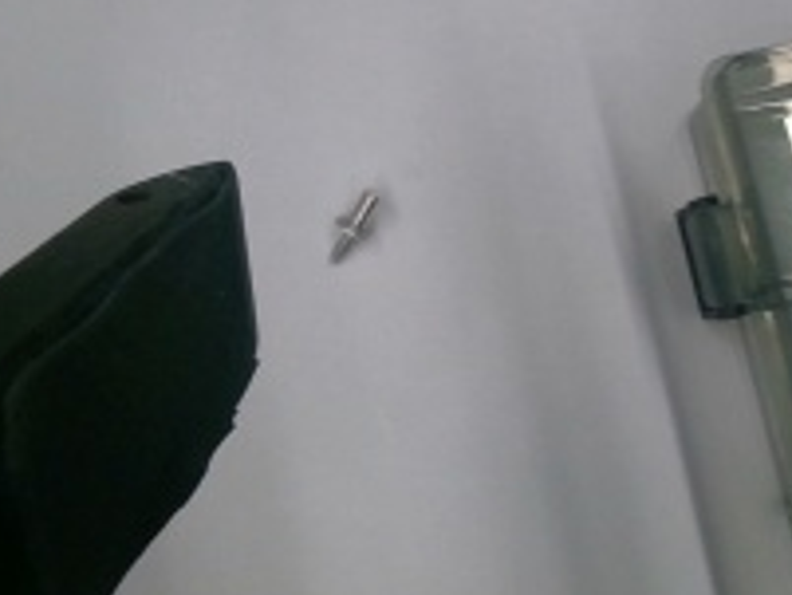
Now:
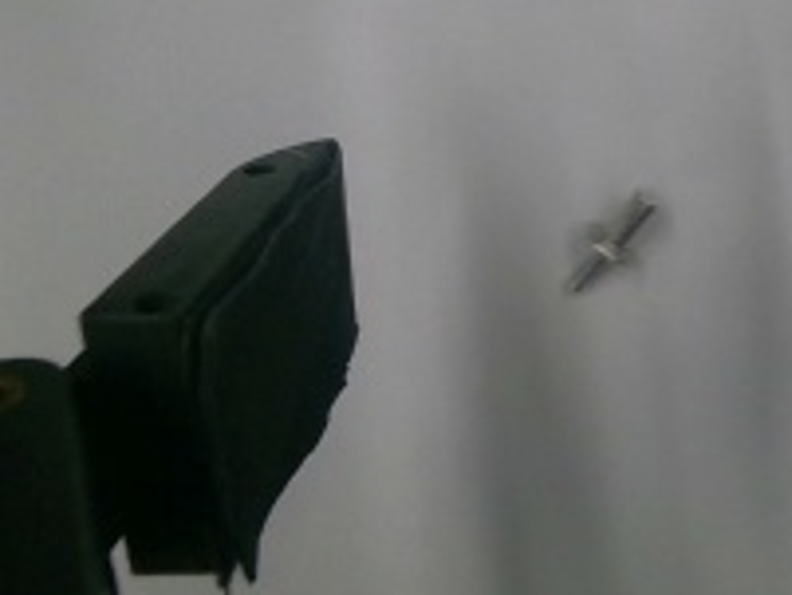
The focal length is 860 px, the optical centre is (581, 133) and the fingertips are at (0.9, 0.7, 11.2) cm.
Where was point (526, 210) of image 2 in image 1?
[295, 207]
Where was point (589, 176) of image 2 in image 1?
[339, 180]
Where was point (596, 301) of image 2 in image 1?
[350, 269]
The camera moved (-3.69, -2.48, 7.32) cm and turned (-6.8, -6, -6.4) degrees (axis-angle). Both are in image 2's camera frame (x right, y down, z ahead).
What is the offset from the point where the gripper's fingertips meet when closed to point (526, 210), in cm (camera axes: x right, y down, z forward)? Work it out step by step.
In image 1: (295, 207)
Lens distortion: small
Corrected for the turn = (295, 207) rotated by (6.8, 6, 6.4) degrees = (392, 78)
Shift in x = 392 − 526 = -134 px
Pixels from centre = 392 − 581 = -189 px
Depth = (focal length × move right − pixels from centre × move ahead) / shift = (860 × (-3.69) − (-189) × 7.32) / (-134) = (-3173.4 − (-1383.48)) / (-134) = -1789.92 / (-134) = 13.4 cm
Right of the camera = (x − centre x) × depth / focal length = (526 − 581) × 13.4 / 860 = -0.9 cm
Down from the camera = (y − centre y) × depth / focal length = (210 − 133) × 13.4 / 860 = 1.2 cm
Offset = (right, down, depth) − fingertips = (-0.9, 1.2, 13.4) − (0.9, 0.7, 11.2) = (-1.8, 0.5, 2.2) cm
Would the fingertips close on that exact spot? no
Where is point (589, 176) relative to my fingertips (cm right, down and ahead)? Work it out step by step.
In image 1: (339, 180)
Lens distortion: small
Corrected for the turn = (339, 180) rotated by (6.8, 6, 6.4) degrees = (435, 56)
Shift in x = 435 − 589 = -154 px
Pixels from centre = 435 − 581 = -146 px
Depth = (focal length × move right − pixels from centre × move ahead) / shift = (860 × (-3.69) − (-146) × 7.32) / (-154) = (-3173.4 − (-1068.72)) / (-154) = -2104.68 / (-154) = 13.7 cm
Right of the camera = (x − centre x) × depth / focal length = (589 − 581) × 13.7 / 860 = 0.1 cm
Down from the camera = (y − centre y) × depth / focal length = (176 − 133) × 13.7 / 860 = 0.7 cm
Offset = (right, down, depth) − fingertips = (0.1, 0.7, 13.7) − (0.9, 0.7, 11.2) = (-0.8, 0.0, 2.5) cm
Would the fingertips close on that exact spot? no
